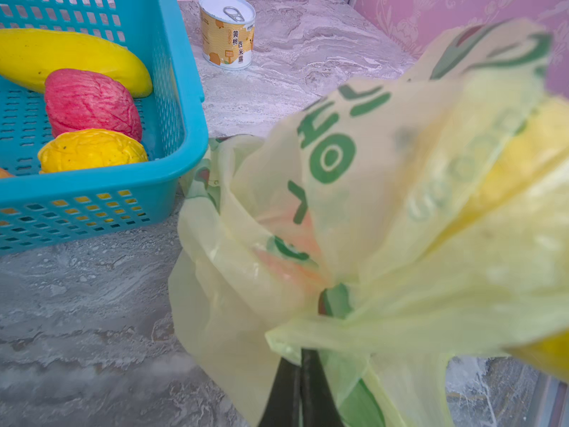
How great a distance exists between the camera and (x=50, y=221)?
0.559 ft

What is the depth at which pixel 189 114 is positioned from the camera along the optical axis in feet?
0.56

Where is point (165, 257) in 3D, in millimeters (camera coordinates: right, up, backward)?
(-103, -36, -218)

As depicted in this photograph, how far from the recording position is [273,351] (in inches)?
3.21

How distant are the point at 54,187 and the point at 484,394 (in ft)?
1.17

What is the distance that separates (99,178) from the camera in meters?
0.14

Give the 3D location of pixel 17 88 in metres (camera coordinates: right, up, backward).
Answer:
(-0.279, 0.123, -0.272)

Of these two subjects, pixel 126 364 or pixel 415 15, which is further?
pixel 415 15

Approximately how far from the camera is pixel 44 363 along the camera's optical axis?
6.77 inches

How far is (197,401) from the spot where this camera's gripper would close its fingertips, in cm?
12.8

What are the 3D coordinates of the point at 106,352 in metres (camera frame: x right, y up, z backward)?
(-0.124, -0.091, -0.180)

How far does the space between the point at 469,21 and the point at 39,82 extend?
71.9cm

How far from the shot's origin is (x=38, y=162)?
235mm

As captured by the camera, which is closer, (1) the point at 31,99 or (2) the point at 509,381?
(2) the point at 509,381

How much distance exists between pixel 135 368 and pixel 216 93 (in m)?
0.30

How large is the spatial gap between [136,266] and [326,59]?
1.436 feet

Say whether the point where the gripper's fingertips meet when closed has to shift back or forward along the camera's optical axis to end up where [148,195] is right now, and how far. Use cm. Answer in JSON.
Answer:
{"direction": "forward", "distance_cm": 8.3}

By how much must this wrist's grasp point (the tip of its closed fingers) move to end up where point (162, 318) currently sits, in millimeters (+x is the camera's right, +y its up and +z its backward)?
(-100, -27, -101)

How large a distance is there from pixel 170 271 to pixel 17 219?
3.75 inches

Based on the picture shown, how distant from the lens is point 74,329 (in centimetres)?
18.3

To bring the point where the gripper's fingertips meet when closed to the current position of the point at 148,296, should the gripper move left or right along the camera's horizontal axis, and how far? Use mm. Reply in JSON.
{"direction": "left", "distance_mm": 114}

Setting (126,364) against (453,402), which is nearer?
(126,364)

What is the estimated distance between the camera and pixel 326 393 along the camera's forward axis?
6.5cm

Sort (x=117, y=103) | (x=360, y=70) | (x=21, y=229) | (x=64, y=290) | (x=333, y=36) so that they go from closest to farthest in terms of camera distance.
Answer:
(x=21, y=229) → (x=64, y=290) → (x=117, y=103) → (x=360, y=70) → (x=333, y=36)

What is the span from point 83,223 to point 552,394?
446mm

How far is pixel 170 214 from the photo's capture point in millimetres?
236

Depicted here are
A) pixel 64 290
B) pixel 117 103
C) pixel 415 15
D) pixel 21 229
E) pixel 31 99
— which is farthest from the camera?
pixel 415 15
